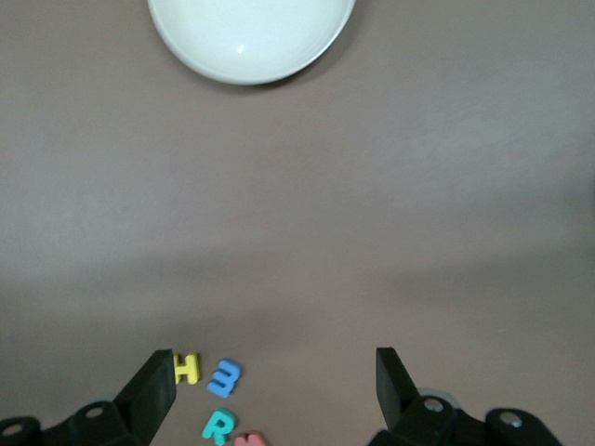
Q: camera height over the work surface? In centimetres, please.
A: 36.8
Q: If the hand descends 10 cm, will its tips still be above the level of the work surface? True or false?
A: true
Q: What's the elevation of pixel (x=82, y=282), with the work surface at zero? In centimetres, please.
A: 0.0
